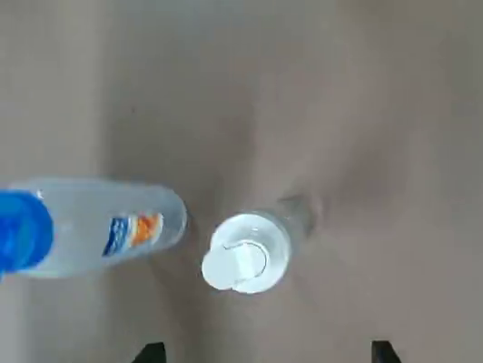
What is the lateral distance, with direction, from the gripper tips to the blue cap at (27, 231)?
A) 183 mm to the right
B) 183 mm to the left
B) 183 mm to the left
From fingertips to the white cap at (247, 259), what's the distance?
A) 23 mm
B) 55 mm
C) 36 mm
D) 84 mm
D) 84 mm
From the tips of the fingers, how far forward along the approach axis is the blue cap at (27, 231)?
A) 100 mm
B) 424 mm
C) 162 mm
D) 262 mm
A) 100 mm
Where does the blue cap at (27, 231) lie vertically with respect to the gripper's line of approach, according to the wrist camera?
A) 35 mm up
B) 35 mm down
A) 35 mm up
